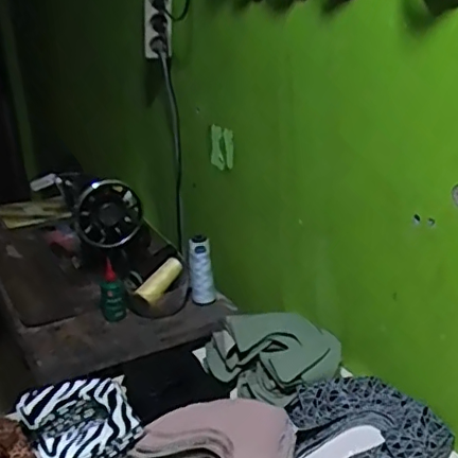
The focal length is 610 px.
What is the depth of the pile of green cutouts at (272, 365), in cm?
91.9
